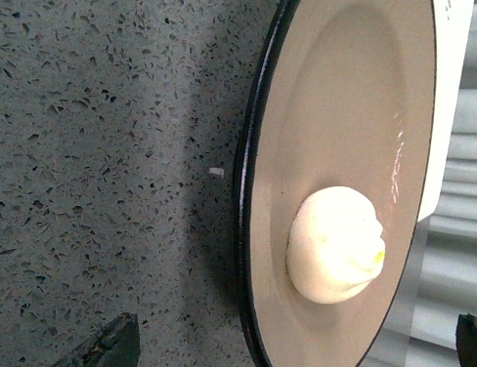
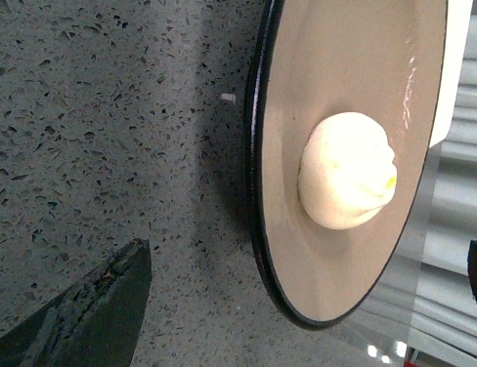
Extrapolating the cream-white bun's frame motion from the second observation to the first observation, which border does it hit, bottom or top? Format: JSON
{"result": "bottom"}
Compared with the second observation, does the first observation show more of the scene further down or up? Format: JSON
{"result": "up"}
